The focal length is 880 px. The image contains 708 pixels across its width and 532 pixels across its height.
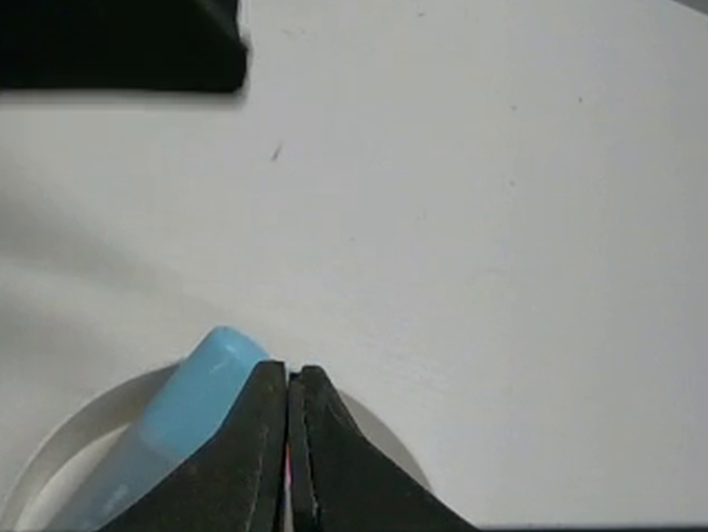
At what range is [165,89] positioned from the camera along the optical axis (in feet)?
0.580

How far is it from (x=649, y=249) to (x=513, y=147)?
94 mm

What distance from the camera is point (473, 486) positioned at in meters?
0.401

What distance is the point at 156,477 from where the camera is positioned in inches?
10.50

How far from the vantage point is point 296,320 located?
40.2 centimetres

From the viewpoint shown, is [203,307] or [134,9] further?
[203,307]

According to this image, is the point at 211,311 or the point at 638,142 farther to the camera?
the point at 638,142

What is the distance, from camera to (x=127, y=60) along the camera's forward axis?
0.171 metres

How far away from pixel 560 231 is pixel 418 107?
0.332 ft

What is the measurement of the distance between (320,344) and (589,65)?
0.838ft

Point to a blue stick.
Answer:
[174,442]

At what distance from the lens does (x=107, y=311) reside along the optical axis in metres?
0.373

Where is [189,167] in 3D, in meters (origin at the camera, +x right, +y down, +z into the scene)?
(-0.079, -0.047, 0.413)

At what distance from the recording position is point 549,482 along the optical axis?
0.415 meters

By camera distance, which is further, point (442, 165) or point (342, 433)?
point (442, 165)

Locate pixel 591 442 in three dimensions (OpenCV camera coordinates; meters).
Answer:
(0.115, 0.086, 0.431)

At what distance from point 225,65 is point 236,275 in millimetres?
230

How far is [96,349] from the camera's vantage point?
365mm
